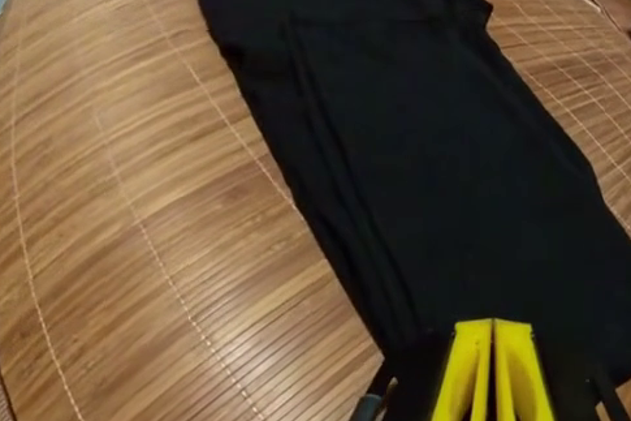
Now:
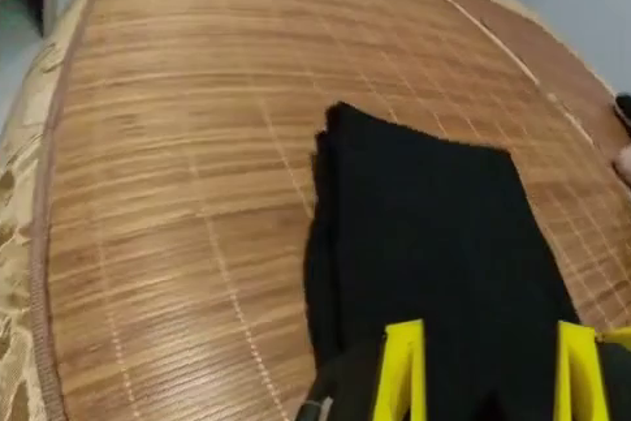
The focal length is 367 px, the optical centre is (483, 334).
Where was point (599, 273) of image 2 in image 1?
out of view
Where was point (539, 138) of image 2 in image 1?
[538, 14]
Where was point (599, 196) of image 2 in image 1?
[622, 69]
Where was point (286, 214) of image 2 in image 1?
[234, 184]
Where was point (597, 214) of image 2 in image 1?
[625, 90]
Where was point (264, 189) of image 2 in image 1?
[204, 161]
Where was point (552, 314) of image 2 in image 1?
[599, 223]
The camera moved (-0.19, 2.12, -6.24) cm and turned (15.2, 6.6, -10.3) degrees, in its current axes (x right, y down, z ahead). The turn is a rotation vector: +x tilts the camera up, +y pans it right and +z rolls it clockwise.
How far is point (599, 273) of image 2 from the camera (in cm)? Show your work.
Match in image 1: out of view, so can't triangulate
Depth ≈ 45.6 cm
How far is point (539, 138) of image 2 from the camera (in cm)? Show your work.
Match in image 1: (538, 14)
Lens distortion: too large to triangulate
Depth ≈ 54.7 cm
